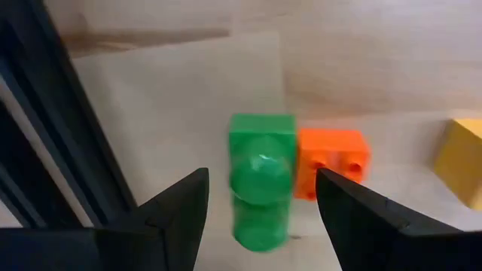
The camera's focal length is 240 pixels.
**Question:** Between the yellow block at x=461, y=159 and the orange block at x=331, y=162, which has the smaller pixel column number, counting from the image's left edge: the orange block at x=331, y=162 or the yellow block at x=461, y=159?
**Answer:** The orange block.

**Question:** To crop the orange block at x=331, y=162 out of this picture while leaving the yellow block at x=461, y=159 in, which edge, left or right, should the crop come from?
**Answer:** Left.

